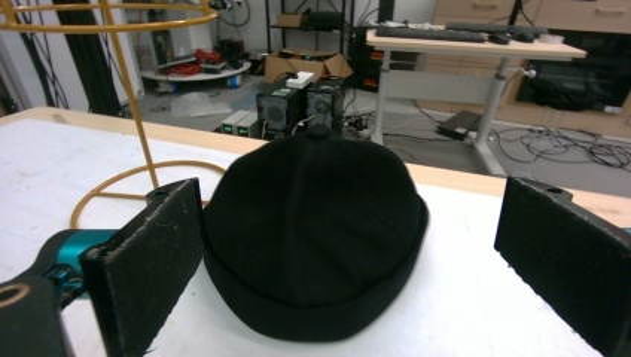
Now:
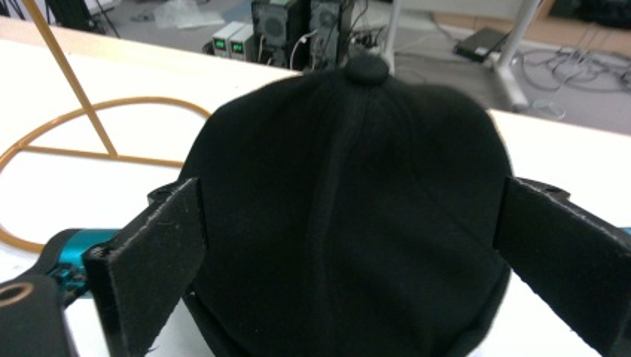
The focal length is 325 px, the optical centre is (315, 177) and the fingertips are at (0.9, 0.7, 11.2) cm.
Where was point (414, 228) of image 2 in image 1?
[352, 220]
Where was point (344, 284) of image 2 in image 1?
[308, 248]
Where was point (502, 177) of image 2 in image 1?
[408, 194]
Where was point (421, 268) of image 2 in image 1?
[356, 243]
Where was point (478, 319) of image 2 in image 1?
[392, 273]
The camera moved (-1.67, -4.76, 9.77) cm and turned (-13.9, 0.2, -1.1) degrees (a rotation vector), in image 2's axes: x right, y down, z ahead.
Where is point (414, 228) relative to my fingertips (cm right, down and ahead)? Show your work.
In image 1: (352, 220)
Lens distortion: small
Without the rotation = (352, 220) rotated by (13.9, -0.2, 1.1) degrees = (351, 141)
Shift in y = 141 - 228 = -87 px
Pixels from centre = 141 - 177 = -36 px
Depth = (focal length * move down - pixels from centre * move ahead) / shift = (325 * (-4.76) - (-36) * 9.77) / (-87) = (-1547 - (-351.72)) / (-87) = -1195.28 / (-87) = 13.7 cm
Right of the camera = (x - centre x) * depth / focal length = (414 - 315) * 13.7 / 325 = 4.2 cm
Down from the camera = (y - centre y) * depth / focal length = (228 - 177) * 13.7 / 325 = 2.1 cm
From the fingertips = (right, down, depth) - fingertips = (4.2, 2.1, 13.7) - (0.9, 0.7, 11.2) = (3.3, 1.4, 2.5) cm
Between the fingers? no
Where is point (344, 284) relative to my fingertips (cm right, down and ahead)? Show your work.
In image 1: (308, 248)
Lens distortion: small
Without the rotation = (308, 248) rotated by (13.9, -0.2, 1.1) degrees = (306, 168)
Shift in y = 168 - 284 = -116 px
Pixels from centre = 168 - 177 = -9 px
Depth = (focal length * move down - pixels from centre * move ahead) / shift = (325 * (-4.76) - (-9) * 9.77) / (-116) = (-1547 - (-87.93)) / (-116) = -1459.07 / (-116) = 12.6 cm
Right of the camera = (x - centre x) * depth / focal length = (344 - 315) * 12.6 / 325 = 1.1 cm
Down from the camera = (y - centre y) * depth / focal length = (284 - 177) * 12.6 / 325 = 4.1 cm
From the fingertips = (right, down, depth) - fingertips = (1.1, 4.1, 12.6) - (0.9, 0.7, 11.2) = (0.2, 3.4, 1.4) cm
Between the fingers? no
